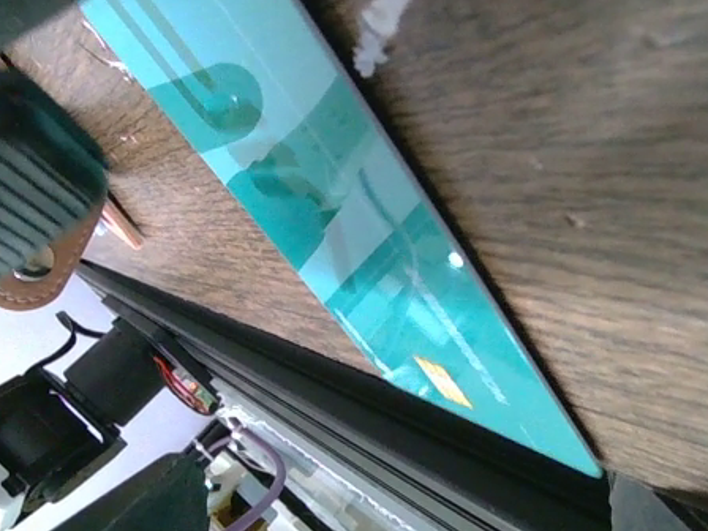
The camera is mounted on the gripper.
Euclidean distance, fingertips → the teal plastic credit card?
a. 5.5 in b. 2.8 in c. 10.7 in
Answer: b
